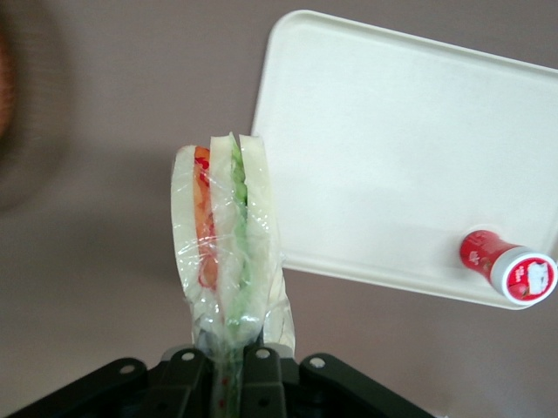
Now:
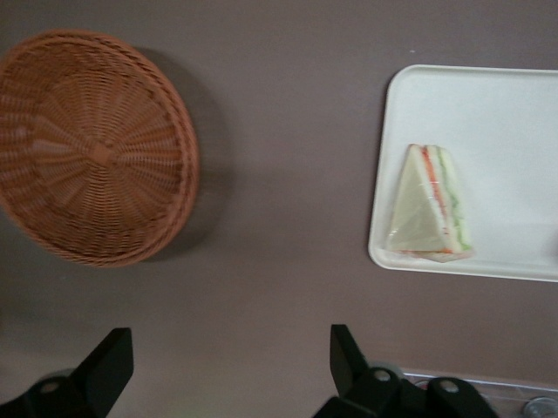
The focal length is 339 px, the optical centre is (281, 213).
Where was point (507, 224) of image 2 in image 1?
[398, 224]
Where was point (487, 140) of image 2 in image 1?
[383, 120]
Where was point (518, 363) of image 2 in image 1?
[395, 385]
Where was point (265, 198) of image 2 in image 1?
[112, 156]
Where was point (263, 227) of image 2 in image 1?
[108, 193]
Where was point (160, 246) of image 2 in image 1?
out of view
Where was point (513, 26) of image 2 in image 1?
out of view
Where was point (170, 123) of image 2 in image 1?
out of view
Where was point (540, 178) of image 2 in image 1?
[436, 174]
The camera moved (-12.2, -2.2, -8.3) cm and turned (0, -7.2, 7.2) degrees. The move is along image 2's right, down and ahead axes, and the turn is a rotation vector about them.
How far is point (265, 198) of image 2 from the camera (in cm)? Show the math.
In image 1: (112, 156)
Lens distortion: small
Without the rotation = (112, 156) rotated by (0, 7.2, -7.2) degrees = (157, 177)
Shift in x = 157 - 265 = -108 px
Pixels from centre = 157 - 281 = -124 px
Depth = (focal length * move right - pixels from centre * move ahead) / shift = (339 * (-12.2) - (-124) * (-8.3)) / (-108) = (-4135.8 - 1029.2) / (-108) = -5165 / (-108) = 47.8 cm
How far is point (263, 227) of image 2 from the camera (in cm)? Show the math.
In image 1: (108, 193)
Lens distortion: small
Without the rotation = (108, 193) rotated by (0, 7.2, -7.2) degrees = (158, 212)
Shift in x = 158 - 263 = -105 px
Pixels from centre = 158 - 281 = -123 px
Depth = (focal length * move right - pixels from centre * move ahead) / shift = (339 * (-12.2) - (-123) * (-8.3)) / (-105) = (-4135.8 - 1020.9) / (-105) = -5156.7 / (-105) = 49.1 cm
